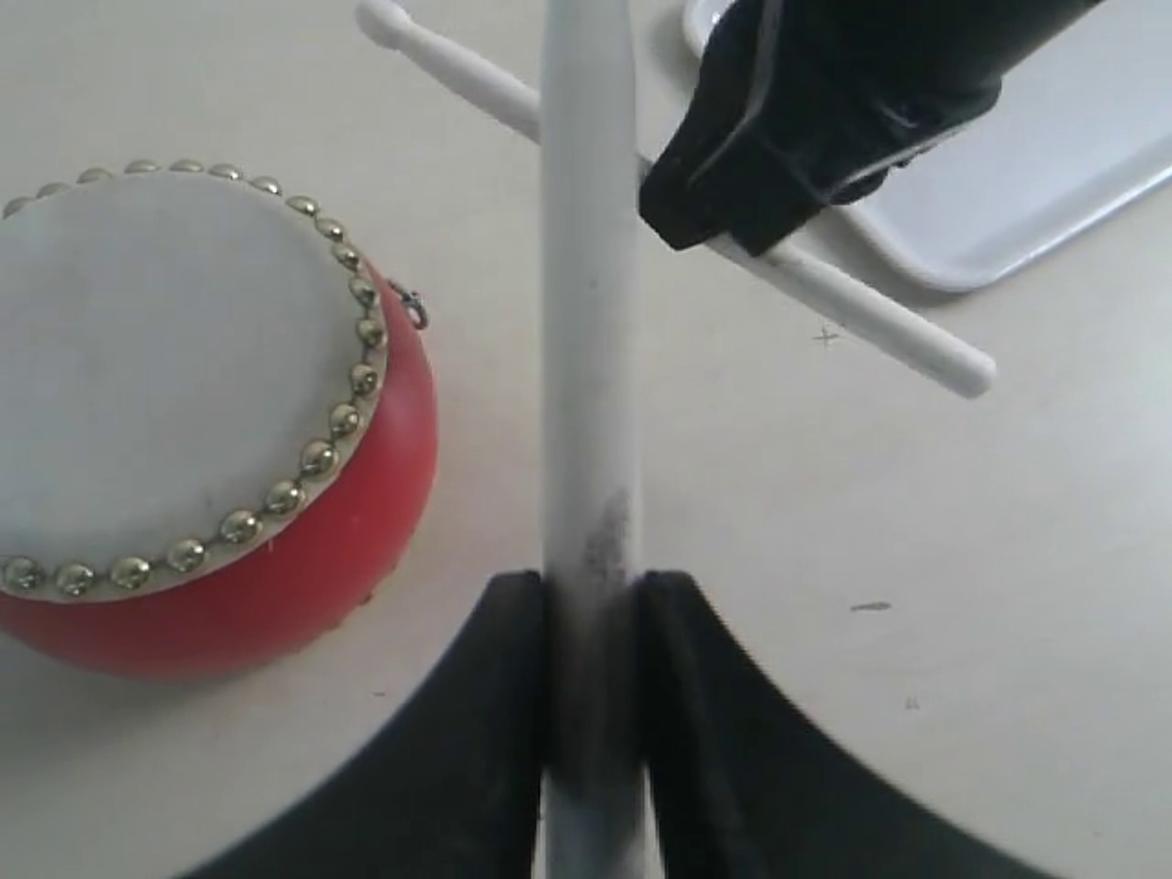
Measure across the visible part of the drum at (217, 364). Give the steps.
True size ≈ 13.8 cm
Edge pixels: (217, 165), (217, 672)
Apparent size = 672 - 165 = 507 px
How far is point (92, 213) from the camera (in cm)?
23.9
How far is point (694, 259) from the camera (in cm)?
37.1
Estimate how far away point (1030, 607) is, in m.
0.31
